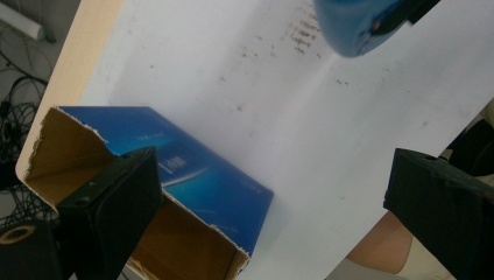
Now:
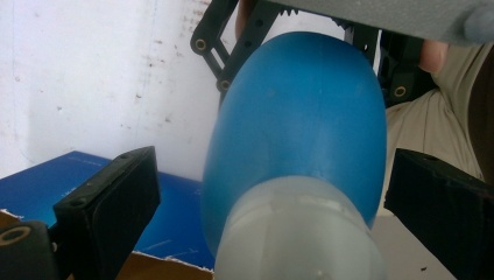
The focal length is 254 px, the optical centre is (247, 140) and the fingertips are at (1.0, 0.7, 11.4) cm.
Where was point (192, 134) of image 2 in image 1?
[256, 129]
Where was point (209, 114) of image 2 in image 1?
[279, 116]
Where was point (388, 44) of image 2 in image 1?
out of view
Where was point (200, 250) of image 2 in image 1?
[240, 231]
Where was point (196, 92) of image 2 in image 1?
[275, 92]
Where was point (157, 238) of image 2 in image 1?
[206, 206]
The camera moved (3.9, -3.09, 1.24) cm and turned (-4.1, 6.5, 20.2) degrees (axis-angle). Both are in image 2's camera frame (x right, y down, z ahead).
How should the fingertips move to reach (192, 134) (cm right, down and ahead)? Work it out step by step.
Match in image 1: (256, 129)
Lens distortion: small
Without the rotation = (256, 129) rotated by (4.1, -6.5, -20.2) degrees = (220, 114)
Disparity in x = 220 − 192 = 28 px
Pixels from centre = 220 − 247 = -27 px
Depth = (focal length × move right − pixels from centre × move ahead) / disparity = (254 × 3.9 − (-27) × 1.24) / 28 = (990.6 − (-33.48)) / 28 = 1024.08 / 28 = 36.6 cm
Right of the camera = (x − centre x) × depth / focal length = (192 − 247) × 36.6 / 254 = -7.9 cm
Down from the camera = (y − centre y) × depth / focal length = (134 − 140) × 36.6 / 254 = -0.9 cm
From the fingertips = (right, down, depth) − fingertips = (-7.9, -0.9, 36.6) − (1.0, 0.7, 11.4) = (-8.9, -1.6, 25.2) cm
Would closing now pinch that exact spot? no
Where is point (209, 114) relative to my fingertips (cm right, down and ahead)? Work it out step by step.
Match in image 1: (279, 116)
Lens distortion: small
Without the rotation = (279, 116) rotated by (4.1, -6.5, -20.2) degrees = (237, 93)
Disparity in x = 237 − 209 = 28 px
Pixels from centre = 237 − 247 = -10 px
Depth = (focal length × move right − pixels from centre × move ahead) / disparity = (254 × 3.9 − (-10) × 1.24) / 28 = (990.6 − (-12.4)) / 28 = 1003 / 28 = 35.8 cm
Right of the camera = (x − centre x) × depth / focal length = (209 − 247) × 35.8 / 254 = -5.4 cm
Down from the camera = (y − centre y) × depth / focal length = (114 − 140) × 35.8 / 254 = -3.7 cm
From the fingertips = (right, down, depth) − fingertips = (-5.4, -3.7, 35.8) − (1.0, 0.7, 11.4) = (-6.4, -4.4, 24.4) cm
Would closing now pinch that exact spot? no
